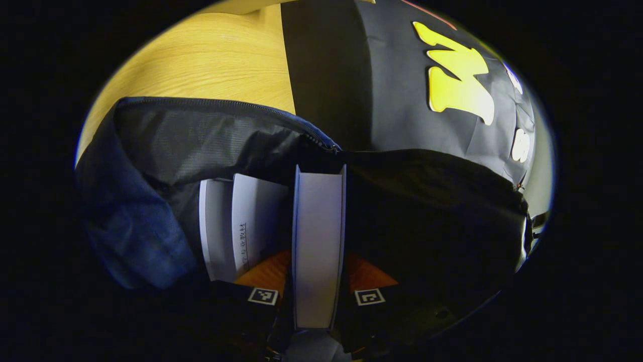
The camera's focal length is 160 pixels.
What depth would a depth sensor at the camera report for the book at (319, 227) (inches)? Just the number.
4.5

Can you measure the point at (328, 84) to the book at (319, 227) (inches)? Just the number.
13.2

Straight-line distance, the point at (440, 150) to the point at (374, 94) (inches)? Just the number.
10.8

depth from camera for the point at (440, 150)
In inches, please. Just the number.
14.4

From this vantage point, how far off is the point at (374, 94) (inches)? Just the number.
11.3

